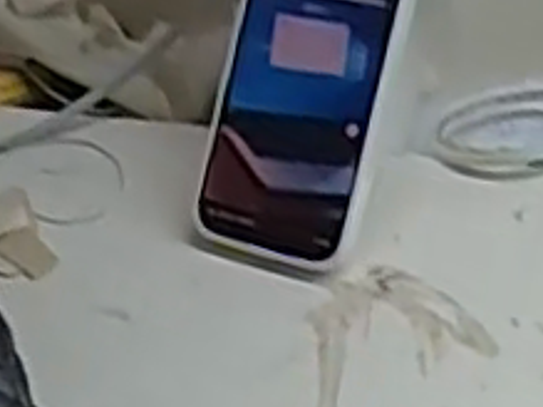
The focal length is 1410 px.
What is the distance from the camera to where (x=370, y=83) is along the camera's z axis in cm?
62.3

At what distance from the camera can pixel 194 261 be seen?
65.3 centimetres

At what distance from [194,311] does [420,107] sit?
6.93 inches

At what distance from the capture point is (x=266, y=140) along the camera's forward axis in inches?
25.49

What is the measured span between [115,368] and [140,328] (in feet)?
0.087

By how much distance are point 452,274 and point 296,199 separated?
0.078 metres

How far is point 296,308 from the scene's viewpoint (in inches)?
24.37

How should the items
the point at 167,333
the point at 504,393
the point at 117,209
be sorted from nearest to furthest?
1. the point at 504,393
2. the point at 167,333
3. the point at 117,209

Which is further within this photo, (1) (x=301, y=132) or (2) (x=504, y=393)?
(1) (x=301, y=132)

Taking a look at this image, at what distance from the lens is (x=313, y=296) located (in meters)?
0.622

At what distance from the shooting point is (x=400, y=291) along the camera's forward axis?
24.29 inches

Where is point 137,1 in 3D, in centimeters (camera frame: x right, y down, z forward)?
(-8.1, -12.3, 86.9)

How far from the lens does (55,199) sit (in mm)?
706

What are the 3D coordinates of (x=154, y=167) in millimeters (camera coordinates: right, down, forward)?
(-58, -18, 711)

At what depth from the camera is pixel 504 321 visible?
595mm

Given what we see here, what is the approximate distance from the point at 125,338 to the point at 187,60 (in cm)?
19.9

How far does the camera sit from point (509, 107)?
0.726 meters

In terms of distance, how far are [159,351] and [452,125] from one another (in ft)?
0.673

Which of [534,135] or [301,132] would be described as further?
[534,135]

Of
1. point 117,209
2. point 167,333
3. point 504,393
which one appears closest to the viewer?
point 504,393

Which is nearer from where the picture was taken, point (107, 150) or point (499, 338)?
point (499, 338)

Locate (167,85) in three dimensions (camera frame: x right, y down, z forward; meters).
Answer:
(-0.057, -0.064, 0.779)

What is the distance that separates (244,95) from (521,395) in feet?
0.631
